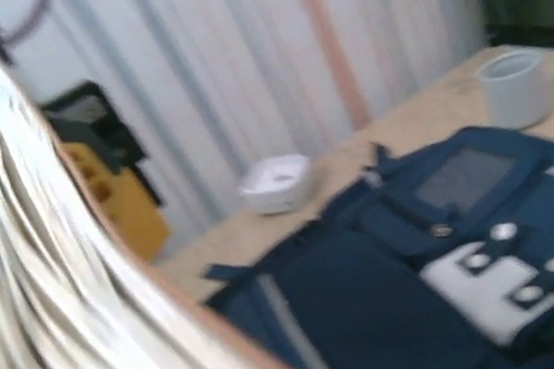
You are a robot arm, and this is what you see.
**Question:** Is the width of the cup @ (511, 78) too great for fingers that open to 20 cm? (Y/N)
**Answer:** N

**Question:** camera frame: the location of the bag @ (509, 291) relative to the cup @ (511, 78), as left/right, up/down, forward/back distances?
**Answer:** 7.3 cm to the left, 23.5 cm down and 21.5 cm back

